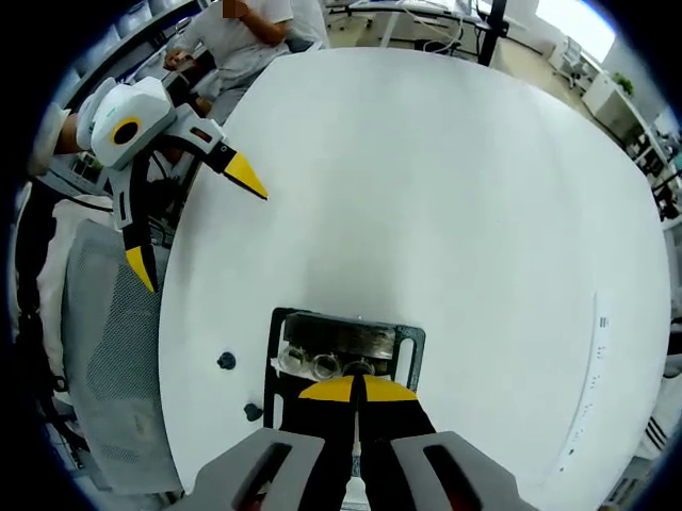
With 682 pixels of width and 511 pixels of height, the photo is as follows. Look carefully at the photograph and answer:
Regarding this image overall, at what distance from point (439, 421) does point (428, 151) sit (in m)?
0.28

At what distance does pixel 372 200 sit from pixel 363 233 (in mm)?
36

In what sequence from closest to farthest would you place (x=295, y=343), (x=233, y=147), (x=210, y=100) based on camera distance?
(x=295, y=343) → (x=233, y=147) → (x=210, y=100)

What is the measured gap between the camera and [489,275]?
189 mm

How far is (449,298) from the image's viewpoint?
190mm

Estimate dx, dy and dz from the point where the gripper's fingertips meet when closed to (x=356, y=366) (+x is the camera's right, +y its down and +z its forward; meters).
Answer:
(-0.001, 0.003, 0.015)

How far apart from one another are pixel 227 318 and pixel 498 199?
1.044 feet

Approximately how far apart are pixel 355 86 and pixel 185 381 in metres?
0.47

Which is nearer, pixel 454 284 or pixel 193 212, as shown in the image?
pixel 454 284

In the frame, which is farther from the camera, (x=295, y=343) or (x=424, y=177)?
(x=424, y=177)

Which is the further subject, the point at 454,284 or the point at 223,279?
the point at 223,279

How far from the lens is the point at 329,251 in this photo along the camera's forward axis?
20.9 centimetres

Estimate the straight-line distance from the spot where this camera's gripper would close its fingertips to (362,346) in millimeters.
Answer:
24

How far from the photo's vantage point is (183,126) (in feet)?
0.41

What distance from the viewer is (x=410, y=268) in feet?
0.65

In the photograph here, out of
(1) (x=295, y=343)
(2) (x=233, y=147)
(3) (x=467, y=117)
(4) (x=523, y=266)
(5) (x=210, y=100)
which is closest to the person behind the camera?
(1) (x=295, y=343)

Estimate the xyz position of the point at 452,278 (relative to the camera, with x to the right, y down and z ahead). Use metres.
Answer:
(0.092, 0.008, 0.193)

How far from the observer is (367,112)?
0.793ft

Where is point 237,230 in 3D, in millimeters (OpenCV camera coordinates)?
(-128, -44, 225)

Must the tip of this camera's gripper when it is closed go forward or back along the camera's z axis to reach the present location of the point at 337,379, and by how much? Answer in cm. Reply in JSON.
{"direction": "back", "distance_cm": 2.3}

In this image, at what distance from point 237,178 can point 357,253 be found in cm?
12.7

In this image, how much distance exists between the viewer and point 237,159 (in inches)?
6.11

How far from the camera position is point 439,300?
0.625ft

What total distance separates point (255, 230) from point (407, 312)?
174 mm

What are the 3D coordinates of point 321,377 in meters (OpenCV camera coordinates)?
(-0.021, 0.073, 0.140)

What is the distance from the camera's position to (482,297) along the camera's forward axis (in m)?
0.19

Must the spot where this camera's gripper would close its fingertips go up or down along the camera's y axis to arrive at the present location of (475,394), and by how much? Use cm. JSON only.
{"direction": "down", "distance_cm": 5.8}
